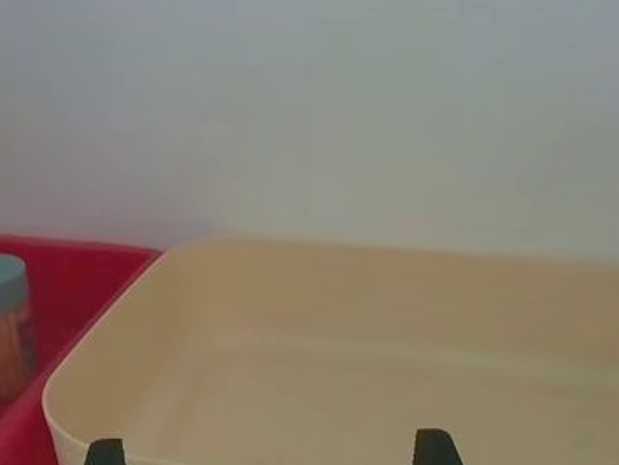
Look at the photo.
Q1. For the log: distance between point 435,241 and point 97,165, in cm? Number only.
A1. 23.7

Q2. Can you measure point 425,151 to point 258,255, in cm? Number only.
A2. 12.1

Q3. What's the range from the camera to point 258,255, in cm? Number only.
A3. 45.1

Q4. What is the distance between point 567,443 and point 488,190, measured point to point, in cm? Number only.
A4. 14.9

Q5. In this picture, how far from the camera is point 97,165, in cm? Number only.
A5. 48.1

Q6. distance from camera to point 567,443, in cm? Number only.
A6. 36.9

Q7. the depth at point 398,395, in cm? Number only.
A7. 40.9

